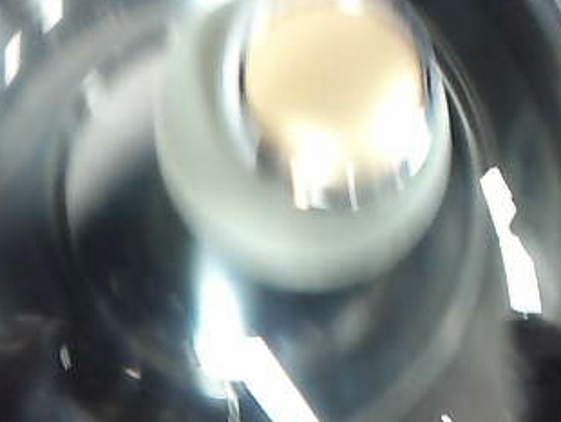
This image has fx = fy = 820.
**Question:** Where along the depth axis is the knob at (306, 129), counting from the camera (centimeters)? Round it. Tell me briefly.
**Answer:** From the viewpoint of this photo, the knob at (306, 129) is 16 cm away.

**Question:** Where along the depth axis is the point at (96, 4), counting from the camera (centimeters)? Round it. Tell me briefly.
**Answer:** From the viewpoint of this photo, the point at (96, 4) is 27 cm away.

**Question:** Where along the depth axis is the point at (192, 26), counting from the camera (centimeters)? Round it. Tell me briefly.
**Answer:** From the viewpoint of this photo, the point at (192, 26) is 18 cm away.

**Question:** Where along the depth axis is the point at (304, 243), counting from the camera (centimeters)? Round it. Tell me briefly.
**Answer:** From the viewpoint of this photo, the point at (304, 243) is 18 cm away.

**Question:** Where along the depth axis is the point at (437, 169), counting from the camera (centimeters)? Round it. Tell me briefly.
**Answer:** From the viewpoint of this photo, the point at (437, 169) is 18 cm away.

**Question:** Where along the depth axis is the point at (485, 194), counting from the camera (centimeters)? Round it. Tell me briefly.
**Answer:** From the viewpoint of this photo, the point at (485, 194) is 30 cm away.

